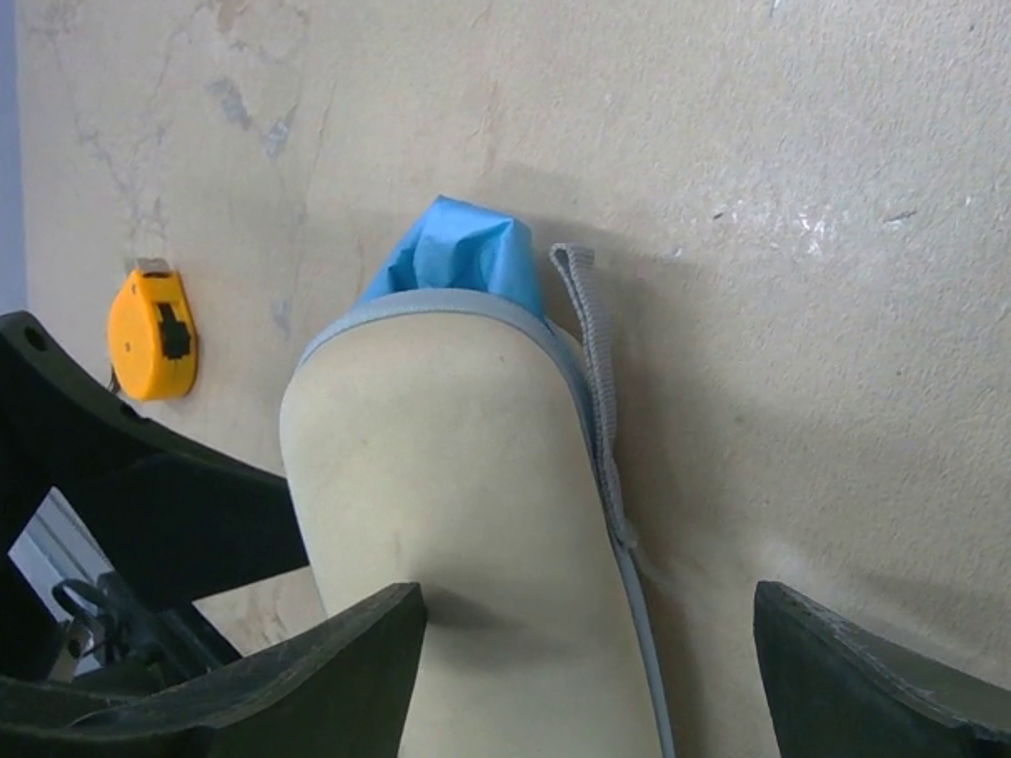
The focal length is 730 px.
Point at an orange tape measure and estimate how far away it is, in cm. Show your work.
Position in the image: (152, 334)
Edge pixels: (139, 260), (162, 400)
Size in pixels = √((162 - 139)² + (400 - 260)²) = 142 px
Real size ≈ 6.7 cm
Distance from the camera = focal length · real size / size in pixels = 730 · 6.7 / 142 = 34.4 cm
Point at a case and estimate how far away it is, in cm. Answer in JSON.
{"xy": [443, 483], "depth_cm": 14.8}
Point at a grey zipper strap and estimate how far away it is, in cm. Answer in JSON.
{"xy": [597, 360], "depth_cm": 18.5}
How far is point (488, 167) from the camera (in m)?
0.216
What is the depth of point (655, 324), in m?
0.186
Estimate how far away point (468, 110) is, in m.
0.218
